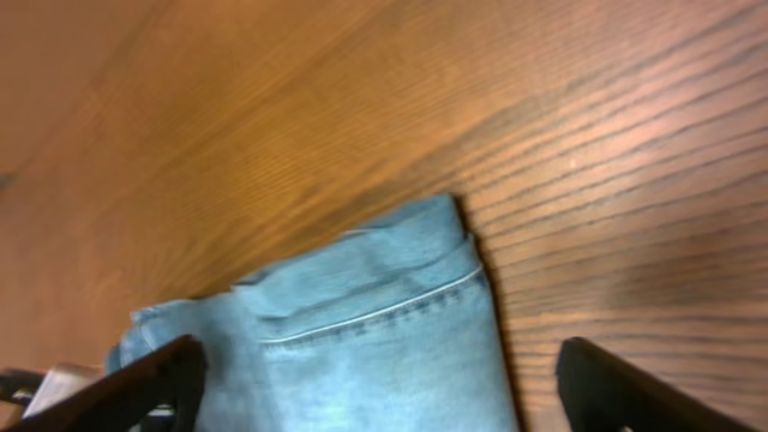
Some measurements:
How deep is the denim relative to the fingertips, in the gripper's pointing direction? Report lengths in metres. I'd say 0.137 m.
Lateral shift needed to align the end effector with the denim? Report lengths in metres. About 0.023 m left, I think.
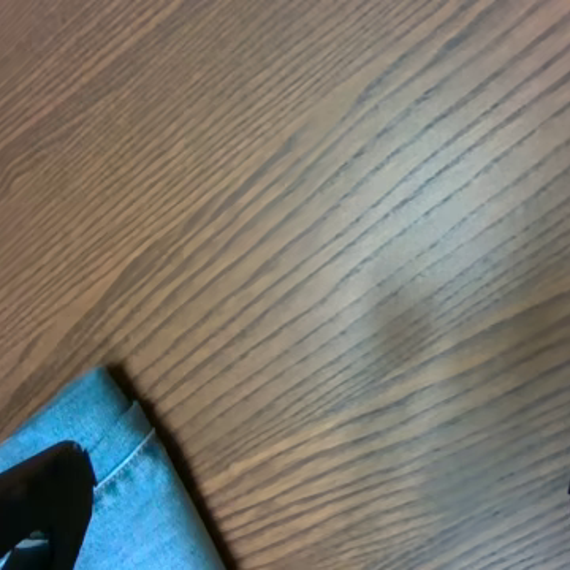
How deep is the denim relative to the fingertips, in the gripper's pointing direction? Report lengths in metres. I'd say 0.118 m.
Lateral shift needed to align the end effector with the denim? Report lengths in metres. About 0.097 m left, I think.
